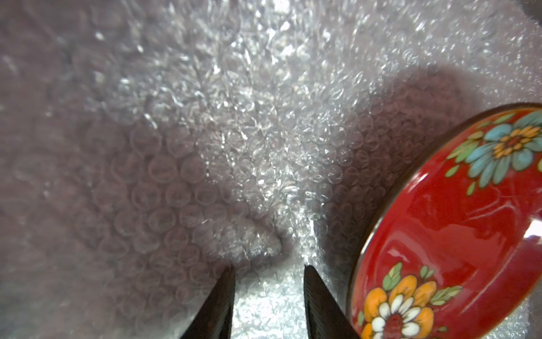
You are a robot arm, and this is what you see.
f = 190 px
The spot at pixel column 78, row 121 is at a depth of 2.7 inches.
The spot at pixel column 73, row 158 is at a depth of 2.7 inches.
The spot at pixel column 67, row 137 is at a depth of 2.6 inches.
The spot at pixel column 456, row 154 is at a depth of 3.8 inches.
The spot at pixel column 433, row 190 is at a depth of 4.0 inches.
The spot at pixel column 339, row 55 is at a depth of 3.7 inches.
